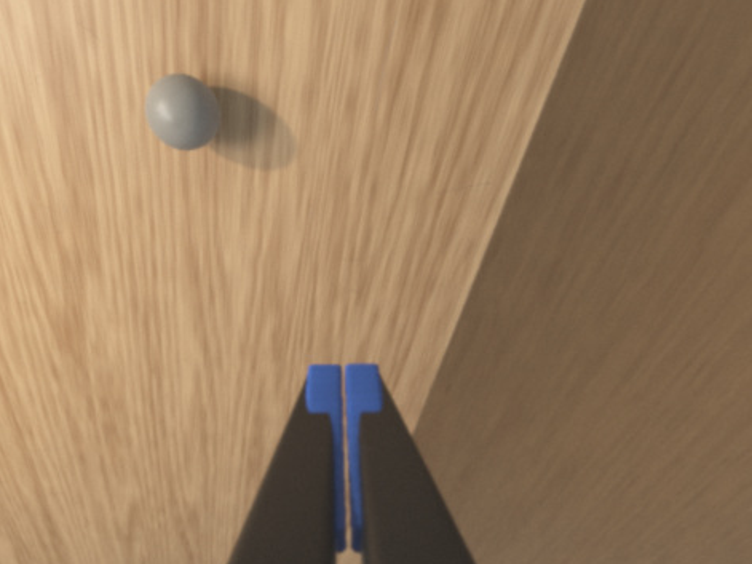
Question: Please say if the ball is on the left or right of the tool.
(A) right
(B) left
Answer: B

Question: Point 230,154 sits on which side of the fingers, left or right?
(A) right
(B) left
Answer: B

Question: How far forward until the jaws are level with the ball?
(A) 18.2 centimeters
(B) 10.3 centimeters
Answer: A

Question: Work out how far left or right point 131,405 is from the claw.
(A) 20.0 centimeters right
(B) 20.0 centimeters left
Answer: B

